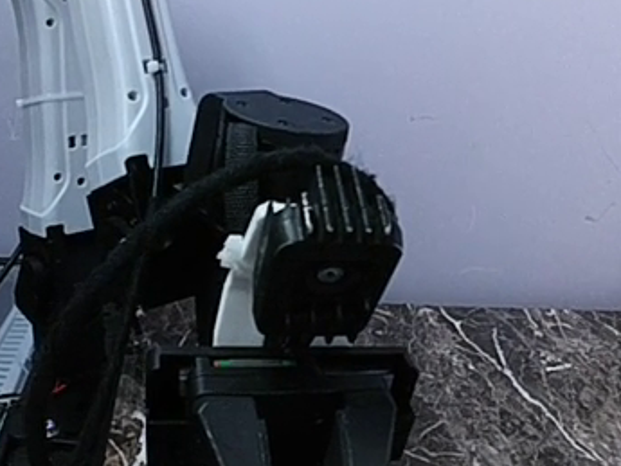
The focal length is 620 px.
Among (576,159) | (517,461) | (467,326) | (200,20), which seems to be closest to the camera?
(517,461)

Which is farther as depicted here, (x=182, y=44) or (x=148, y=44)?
(x=182, y=44)

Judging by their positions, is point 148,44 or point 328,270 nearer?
point 328,270

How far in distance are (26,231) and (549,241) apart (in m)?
0.651

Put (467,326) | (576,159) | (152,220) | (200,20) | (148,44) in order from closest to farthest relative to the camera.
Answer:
(152,220), (148,44), (200,20), (467,326), (576,159)

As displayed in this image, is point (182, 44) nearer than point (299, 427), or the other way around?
point (299, 427)

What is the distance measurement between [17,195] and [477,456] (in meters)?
0.559

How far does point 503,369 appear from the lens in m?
0.612

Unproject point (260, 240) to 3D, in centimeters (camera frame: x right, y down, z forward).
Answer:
(-1.4, 0.2, 17.6)

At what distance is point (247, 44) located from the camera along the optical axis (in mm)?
636

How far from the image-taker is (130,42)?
316 mm

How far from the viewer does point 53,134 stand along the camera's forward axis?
1.298 ft

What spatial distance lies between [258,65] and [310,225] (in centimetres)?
52.6

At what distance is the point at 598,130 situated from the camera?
29.15 inches

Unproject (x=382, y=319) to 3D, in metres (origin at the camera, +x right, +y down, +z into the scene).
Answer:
(0.080, 0.096, 0.678)

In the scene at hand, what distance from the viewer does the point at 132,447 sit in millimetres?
439

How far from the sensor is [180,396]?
21.1 cm

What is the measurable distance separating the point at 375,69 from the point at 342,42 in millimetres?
48

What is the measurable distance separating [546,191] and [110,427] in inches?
23.40

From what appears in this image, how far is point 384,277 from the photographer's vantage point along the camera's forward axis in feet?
0.563

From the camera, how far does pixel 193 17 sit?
2.021 feet

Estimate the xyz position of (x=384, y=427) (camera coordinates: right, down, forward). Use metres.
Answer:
(0.025, 0.064, 0.198)

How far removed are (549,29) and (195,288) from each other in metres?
0.574
